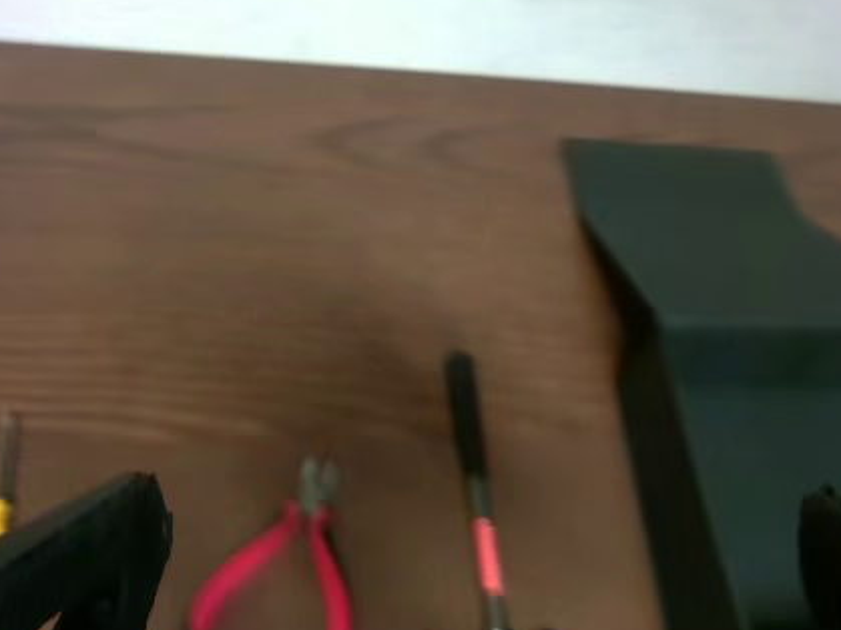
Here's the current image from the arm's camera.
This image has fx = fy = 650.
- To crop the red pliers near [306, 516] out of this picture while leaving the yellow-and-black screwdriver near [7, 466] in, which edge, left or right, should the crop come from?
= right
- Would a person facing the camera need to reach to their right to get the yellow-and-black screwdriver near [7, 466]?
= yes
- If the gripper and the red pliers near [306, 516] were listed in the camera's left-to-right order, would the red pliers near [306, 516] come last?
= no
